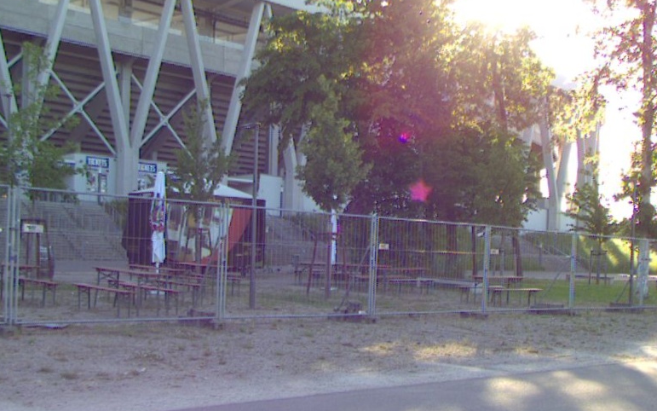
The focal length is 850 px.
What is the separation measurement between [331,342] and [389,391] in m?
3.87

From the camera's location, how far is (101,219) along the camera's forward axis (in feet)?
174

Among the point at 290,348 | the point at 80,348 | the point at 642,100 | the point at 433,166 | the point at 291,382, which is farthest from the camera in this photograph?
the point at 642,100

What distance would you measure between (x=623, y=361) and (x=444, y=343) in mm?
2516

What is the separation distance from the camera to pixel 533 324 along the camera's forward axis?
16576 millimetres

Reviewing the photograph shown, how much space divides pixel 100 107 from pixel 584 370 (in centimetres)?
6686

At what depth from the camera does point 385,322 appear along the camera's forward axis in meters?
15.5

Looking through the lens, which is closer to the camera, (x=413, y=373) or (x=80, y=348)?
(x=413, y=373)

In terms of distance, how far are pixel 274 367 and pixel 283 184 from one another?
62.3 metres

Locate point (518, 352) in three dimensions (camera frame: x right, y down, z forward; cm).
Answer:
(277, 208, 1236)

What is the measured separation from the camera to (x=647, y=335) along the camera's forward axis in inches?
618

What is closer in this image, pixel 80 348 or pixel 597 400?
pixel 597 400

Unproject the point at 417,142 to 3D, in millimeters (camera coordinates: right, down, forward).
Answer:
(3531, -2368, 34210)

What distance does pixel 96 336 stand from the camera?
11.1 metres

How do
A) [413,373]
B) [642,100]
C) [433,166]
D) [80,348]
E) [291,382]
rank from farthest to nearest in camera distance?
1. [642,100]
2. [433,166]
3. [80,348]
4. [413,373]
5. [291,382]

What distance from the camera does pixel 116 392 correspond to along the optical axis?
7.54 m

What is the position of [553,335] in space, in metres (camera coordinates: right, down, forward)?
(3.90, 2.19, 14.72)

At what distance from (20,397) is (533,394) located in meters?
4.93

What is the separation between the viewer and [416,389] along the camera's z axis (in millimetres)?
8619

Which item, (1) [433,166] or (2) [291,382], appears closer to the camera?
(2) [291,382]

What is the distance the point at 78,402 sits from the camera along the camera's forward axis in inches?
277

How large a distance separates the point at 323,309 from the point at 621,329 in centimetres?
610

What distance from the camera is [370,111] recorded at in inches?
1445
